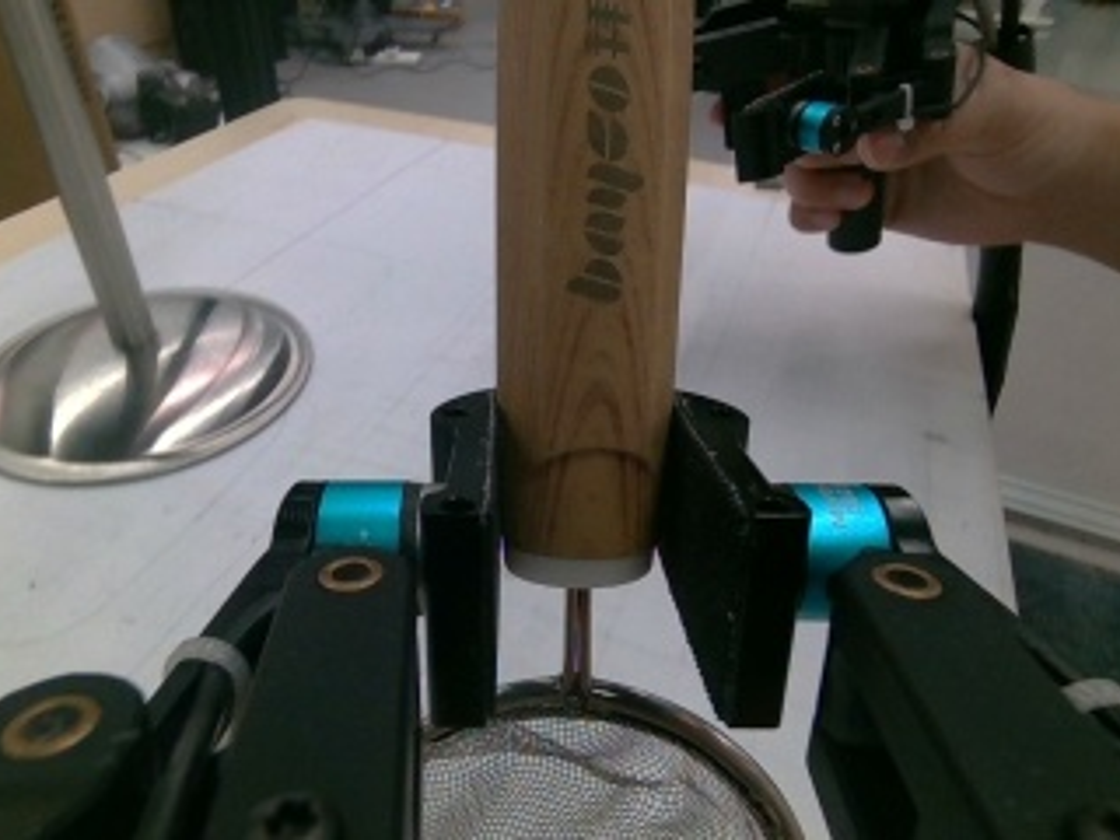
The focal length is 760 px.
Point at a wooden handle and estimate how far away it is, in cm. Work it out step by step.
Pixel: (593, 54)
Endpoints: (498, 293), (677, 293)
Size in pixels = 677 - 498 = 179 px
Real size ~ 2.0 cm
Depth = focal length * real size / size in pixels = 760 * 2.0 / 179 = 8.5 cm
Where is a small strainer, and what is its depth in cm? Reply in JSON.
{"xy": [593, 761], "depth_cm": 9.3}
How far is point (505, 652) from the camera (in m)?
0.237
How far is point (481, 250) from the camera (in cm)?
45.1
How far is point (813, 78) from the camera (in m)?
0.257
